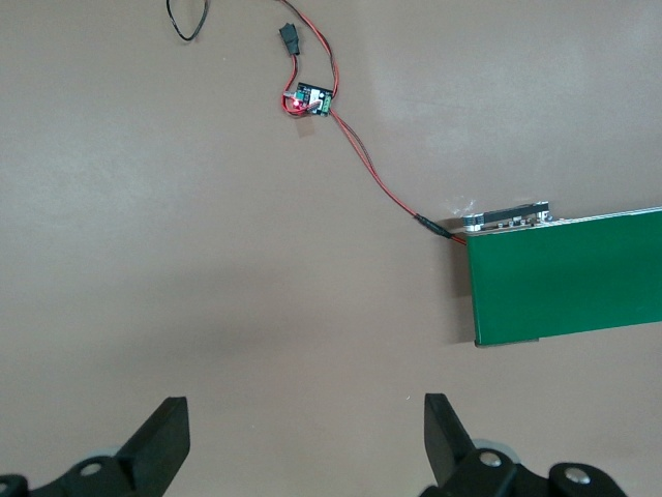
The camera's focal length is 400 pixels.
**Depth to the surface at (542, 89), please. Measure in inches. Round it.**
21

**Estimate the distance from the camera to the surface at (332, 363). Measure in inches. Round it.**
24

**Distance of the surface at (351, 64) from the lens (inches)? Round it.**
21

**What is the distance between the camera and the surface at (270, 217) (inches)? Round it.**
23

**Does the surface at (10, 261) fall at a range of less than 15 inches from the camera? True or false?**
false

